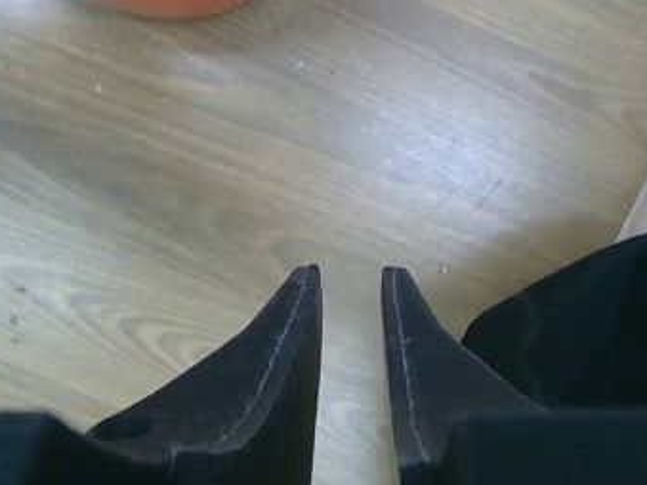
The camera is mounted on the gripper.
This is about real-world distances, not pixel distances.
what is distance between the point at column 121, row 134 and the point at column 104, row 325 roughly 10.0 cm
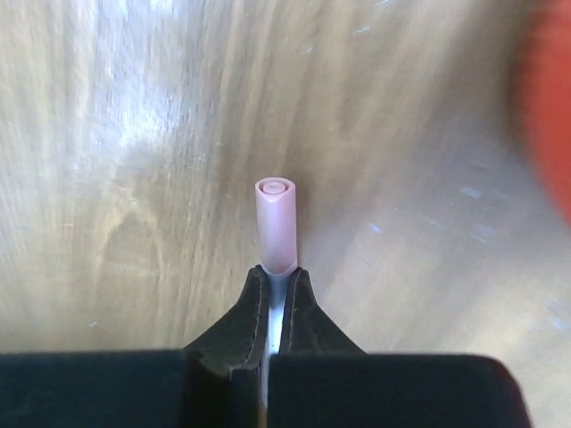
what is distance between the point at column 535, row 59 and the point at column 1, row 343 roughly 27.2 cm
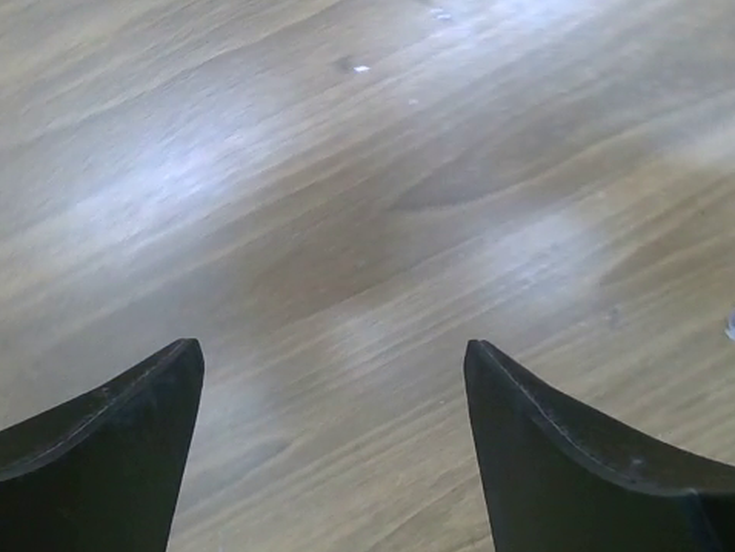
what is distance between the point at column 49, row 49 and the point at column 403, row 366 roughly 18.1 cm
